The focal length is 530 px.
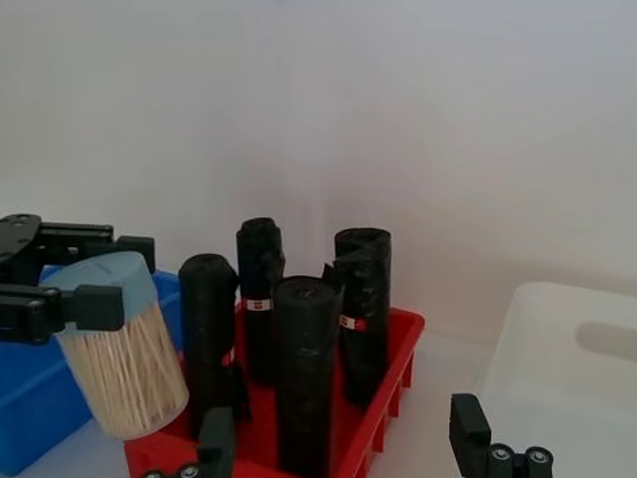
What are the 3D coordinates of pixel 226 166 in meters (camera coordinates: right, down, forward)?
(-0.113, -0.088, 0.656)

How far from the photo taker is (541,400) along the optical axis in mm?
482

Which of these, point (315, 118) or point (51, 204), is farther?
point (51, 204)

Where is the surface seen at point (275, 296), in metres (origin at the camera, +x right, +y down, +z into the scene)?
(-0.027, 0.037, 0.345)

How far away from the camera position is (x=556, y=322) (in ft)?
1.544

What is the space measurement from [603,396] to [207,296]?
36.5 centimetres

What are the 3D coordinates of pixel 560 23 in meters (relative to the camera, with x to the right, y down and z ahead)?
(0.209, -0.186, 0.455)

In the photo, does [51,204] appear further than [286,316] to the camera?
Yes

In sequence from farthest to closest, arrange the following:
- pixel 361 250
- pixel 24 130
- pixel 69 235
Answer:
pixel 24 130, pixel 361 250, pixel 69 235

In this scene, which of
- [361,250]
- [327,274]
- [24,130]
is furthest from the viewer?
[24,130]

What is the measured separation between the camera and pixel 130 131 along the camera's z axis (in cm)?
69.9

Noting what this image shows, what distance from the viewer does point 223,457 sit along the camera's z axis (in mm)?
146

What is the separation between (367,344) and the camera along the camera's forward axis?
45.4 centimetres

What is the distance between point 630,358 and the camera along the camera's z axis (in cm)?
45.4

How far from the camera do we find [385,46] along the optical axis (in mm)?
527

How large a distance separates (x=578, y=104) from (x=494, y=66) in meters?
0.082

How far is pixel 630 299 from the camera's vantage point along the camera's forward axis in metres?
0.444

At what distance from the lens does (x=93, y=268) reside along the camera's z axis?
24.9cm

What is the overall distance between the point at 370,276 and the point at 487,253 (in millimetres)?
184

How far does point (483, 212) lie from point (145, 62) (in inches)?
17.22

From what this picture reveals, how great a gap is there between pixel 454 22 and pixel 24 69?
0.582 m

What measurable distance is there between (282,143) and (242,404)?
0.995 feet

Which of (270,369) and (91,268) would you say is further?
(270,369)
